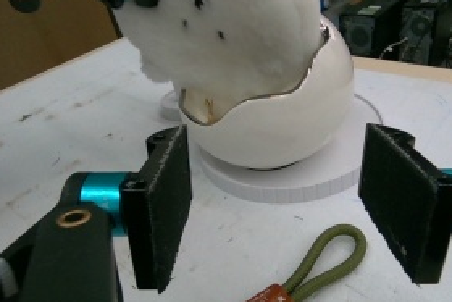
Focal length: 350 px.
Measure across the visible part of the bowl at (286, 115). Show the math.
Physical size ≈ 11.7 cm
Edges: (210, 153), (352, 63)
Size in pixels = √((352 - 210)² + (153 - 63)²) = 168 px
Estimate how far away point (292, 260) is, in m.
0.225
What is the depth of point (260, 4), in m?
0.196
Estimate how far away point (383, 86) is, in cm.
37.8
